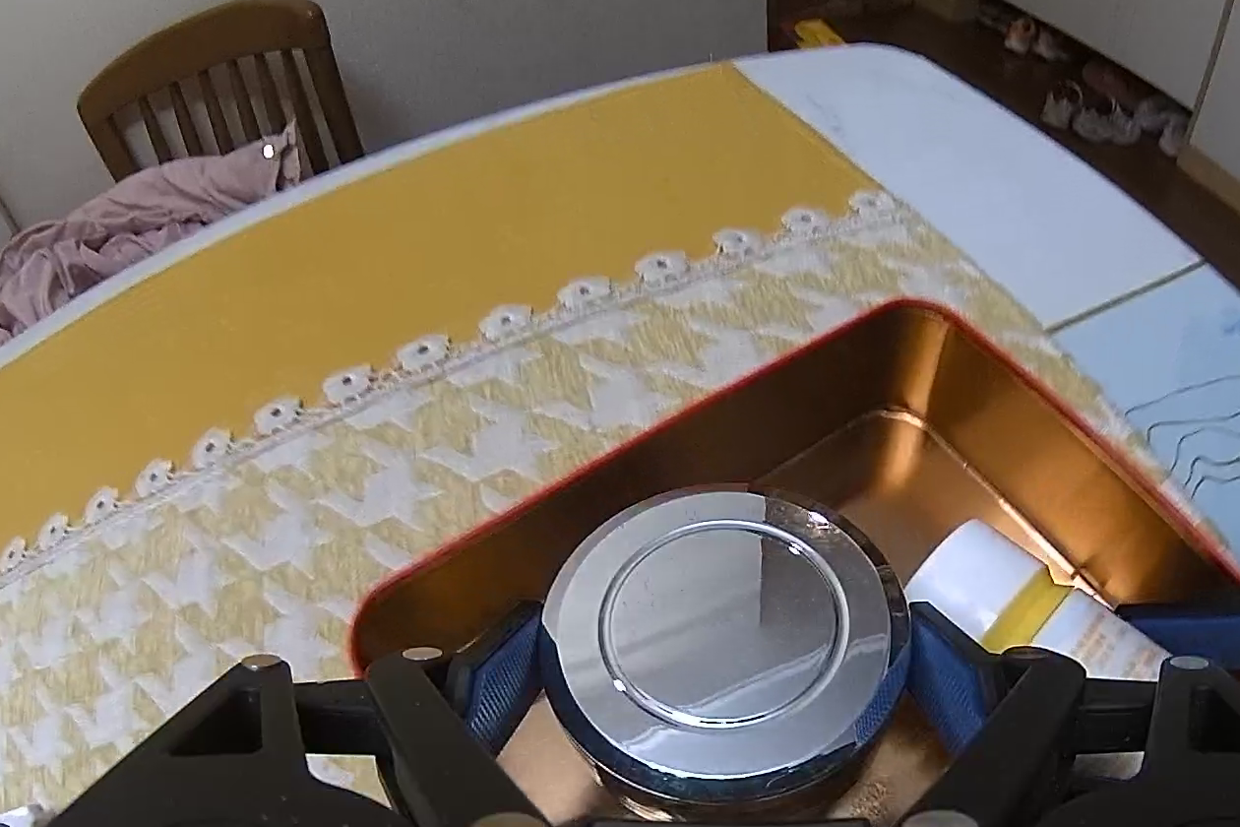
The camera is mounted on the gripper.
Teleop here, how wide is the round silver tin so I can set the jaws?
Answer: About 7.1 cm
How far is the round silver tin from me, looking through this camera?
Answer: About 13.7 cm
